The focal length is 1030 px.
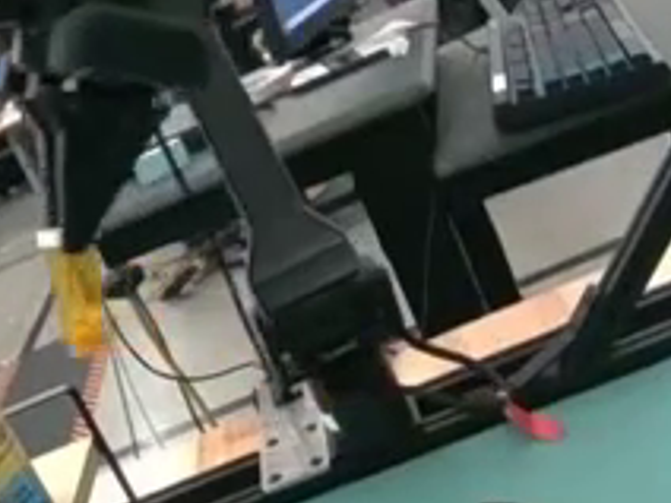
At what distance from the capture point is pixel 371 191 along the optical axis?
109.8 centimetres

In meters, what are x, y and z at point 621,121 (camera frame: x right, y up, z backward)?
(0.254, 0.115, -1.013)

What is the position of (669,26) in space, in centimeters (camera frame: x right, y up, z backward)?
(32.2, 21.8, -111.7)

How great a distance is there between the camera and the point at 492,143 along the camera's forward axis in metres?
1.053

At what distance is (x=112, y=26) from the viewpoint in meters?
0.395

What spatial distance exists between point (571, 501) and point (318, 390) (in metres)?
0.175

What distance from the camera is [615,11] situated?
1217 millimetres

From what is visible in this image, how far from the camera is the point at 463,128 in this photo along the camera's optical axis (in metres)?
1.116

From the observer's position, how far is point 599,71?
3.351 feet

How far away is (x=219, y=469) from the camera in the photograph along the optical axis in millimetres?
749

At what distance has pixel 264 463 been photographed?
28.26 inches

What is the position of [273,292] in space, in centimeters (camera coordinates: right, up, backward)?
(-4.0, -2.6, -64.1)

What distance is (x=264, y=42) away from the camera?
0.951 meters

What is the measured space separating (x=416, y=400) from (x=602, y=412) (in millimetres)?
121

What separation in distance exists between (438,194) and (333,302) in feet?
1.465

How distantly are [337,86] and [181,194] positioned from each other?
0.236 meters

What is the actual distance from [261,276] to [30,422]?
0.171 m

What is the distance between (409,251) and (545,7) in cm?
43.1
